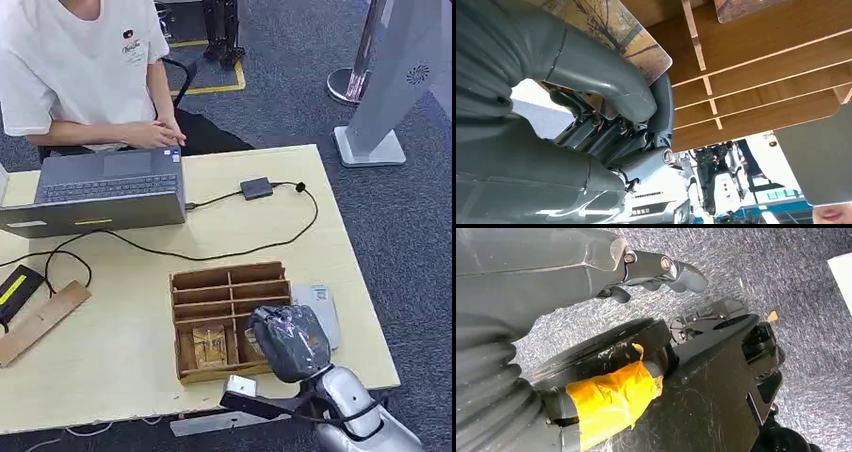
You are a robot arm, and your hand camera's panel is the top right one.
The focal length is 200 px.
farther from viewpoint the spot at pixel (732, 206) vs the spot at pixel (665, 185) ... spot at pixel (665, 185)
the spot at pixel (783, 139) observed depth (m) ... 0.29
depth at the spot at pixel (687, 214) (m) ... 5.44
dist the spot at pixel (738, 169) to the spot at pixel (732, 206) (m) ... 0.40
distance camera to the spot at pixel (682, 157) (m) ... 2.07
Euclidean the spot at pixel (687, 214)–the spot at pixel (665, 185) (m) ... 2.02
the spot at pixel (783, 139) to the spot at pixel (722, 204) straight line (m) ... 1.88
